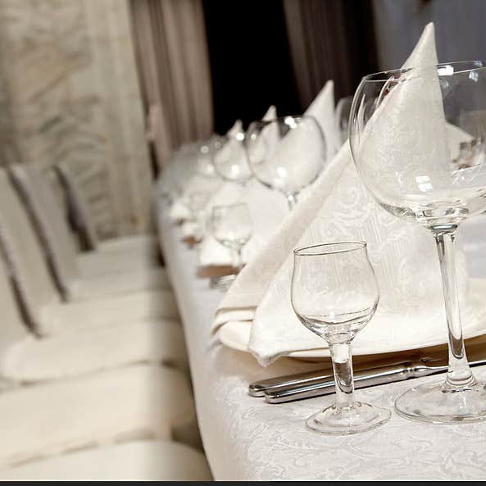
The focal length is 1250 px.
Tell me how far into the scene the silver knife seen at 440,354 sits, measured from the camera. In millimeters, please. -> 726 mm from the camera.
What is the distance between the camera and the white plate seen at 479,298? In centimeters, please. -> 78.3 cm.
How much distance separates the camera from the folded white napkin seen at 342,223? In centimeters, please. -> Approximately 75.3 cm.
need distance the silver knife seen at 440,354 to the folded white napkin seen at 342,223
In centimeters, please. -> 9.9 cm
